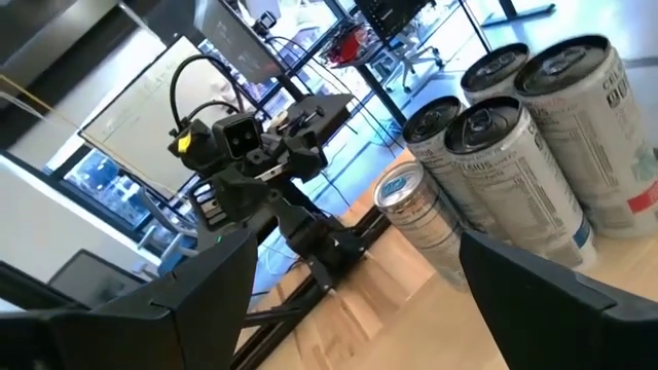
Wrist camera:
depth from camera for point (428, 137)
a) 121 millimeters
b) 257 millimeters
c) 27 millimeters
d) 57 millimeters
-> b)
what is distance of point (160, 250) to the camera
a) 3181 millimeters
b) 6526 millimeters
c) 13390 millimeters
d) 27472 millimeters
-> a)
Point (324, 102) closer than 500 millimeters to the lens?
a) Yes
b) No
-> b)
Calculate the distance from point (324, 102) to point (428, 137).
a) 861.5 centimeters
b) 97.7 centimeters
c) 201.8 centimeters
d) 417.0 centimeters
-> b)
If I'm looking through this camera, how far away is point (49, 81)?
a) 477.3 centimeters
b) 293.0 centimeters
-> b)
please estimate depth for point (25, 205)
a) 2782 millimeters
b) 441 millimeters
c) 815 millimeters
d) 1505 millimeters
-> a)
